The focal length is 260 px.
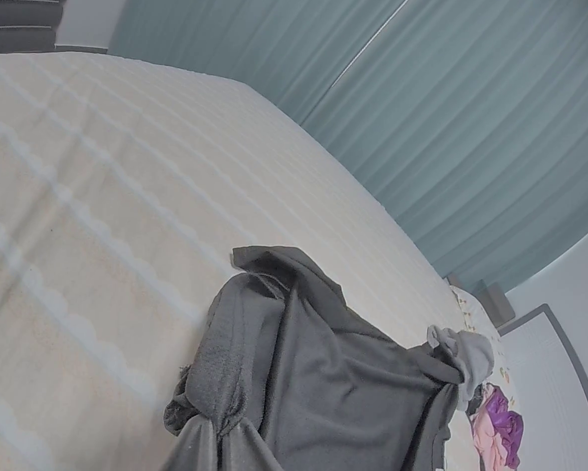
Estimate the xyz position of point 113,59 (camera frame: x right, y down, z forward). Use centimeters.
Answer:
(-40.2, -46.5, 48.7)

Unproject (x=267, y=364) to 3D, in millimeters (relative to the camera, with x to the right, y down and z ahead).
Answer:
(-20, 112, 209)

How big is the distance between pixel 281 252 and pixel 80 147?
26.0 centimetres

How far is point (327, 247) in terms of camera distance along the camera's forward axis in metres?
0.478

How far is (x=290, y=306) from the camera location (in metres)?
0.263

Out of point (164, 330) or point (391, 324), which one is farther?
point (391, 324)

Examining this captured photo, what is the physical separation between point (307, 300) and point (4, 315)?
0.909 ft

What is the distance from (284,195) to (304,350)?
320 millimetres

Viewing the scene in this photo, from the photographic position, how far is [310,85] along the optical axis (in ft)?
4.742

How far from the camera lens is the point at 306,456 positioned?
0.583 ft

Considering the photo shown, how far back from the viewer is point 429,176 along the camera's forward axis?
1489 mm

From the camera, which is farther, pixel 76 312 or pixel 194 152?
pixel 194 152

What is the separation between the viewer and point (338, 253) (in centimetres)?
49.4

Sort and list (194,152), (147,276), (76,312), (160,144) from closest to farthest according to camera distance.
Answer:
(76,312) → (147,276) → (160,144) → (194,152)

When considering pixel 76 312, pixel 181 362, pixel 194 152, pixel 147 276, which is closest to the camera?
pixel 76 312

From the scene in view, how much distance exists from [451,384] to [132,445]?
0.569m

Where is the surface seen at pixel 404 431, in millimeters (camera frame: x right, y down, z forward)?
(174, 261, 301)

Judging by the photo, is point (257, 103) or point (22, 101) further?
point (257, 103)

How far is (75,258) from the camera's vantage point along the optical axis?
0.153m

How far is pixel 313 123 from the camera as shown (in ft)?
5.021

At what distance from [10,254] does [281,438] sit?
0.259 m

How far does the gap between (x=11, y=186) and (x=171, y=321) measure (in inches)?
7.69

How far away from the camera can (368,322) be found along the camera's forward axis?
0.377m
